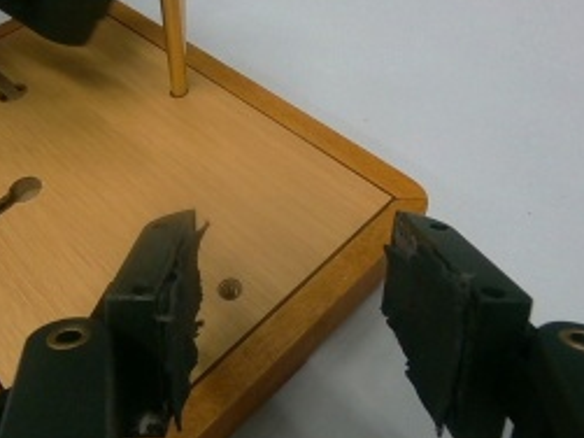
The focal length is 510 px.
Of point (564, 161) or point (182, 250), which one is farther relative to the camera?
point (564, 161)

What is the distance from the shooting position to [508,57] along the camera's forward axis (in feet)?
0.71

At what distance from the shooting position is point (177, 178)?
0.468 feet

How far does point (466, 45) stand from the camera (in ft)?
0.72

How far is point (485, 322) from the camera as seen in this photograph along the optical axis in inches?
2.76

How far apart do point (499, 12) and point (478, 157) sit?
0.09 m

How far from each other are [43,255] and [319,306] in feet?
0.24

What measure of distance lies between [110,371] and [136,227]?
7.1cm

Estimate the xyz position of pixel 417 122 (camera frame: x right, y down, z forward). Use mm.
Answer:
(45, -35, 190)

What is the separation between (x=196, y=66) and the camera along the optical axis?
0.569 ft

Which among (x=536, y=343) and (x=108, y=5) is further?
(x=108, y=5)

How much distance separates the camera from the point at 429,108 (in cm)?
19.5

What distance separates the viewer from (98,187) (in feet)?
0.46

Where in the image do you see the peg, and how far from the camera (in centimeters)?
(173,31), 14.7 centimeters

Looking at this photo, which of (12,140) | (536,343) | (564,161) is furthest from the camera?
(564,161)

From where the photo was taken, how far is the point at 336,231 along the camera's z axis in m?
0.13

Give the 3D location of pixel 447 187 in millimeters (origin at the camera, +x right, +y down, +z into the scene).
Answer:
(50, -10, 171)

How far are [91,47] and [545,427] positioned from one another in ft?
0.59
